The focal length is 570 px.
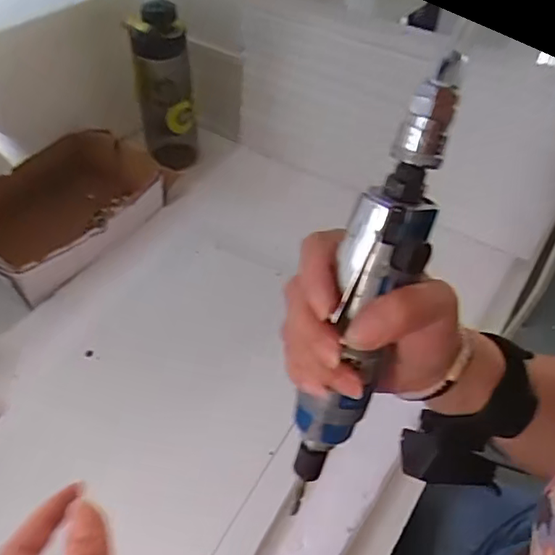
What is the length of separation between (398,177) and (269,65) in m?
0.507

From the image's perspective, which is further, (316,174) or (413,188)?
(316,174)

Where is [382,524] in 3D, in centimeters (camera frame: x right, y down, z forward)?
(8.6, 20.1, 46.2)

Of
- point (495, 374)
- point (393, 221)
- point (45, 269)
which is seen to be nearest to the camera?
point (393, 221)

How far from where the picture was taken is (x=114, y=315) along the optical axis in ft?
1.976

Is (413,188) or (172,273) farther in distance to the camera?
(172,273)

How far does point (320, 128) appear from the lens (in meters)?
0.874

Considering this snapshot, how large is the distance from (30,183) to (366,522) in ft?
1.968

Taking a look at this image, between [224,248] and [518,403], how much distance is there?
1.305ft

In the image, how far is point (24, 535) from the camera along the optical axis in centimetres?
27.2

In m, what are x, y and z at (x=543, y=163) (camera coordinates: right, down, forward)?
(0.305, -0.131, 0.649)

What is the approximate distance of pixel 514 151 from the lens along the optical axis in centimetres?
61.0

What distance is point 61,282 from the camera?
632mm

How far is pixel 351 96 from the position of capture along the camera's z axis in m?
0.763

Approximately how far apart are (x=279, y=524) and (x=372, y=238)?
29.4cm

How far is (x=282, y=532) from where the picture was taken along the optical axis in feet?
1.482

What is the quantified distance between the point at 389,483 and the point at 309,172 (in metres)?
0.489

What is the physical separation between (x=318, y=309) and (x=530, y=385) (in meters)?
0.187

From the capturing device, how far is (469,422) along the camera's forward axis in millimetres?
364

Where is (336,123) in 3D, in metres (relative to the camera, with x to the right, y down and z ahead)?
(0.082, -0.215, 0.793)

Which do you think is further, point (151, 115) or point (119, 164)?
point (151, 115)

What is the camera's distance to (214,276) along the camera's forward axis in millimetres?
672

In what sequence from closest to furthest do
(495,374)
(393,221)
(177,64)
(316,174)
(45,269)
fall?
(393,221) < (495,374) < (45,269) < (177,64) < (316,174)
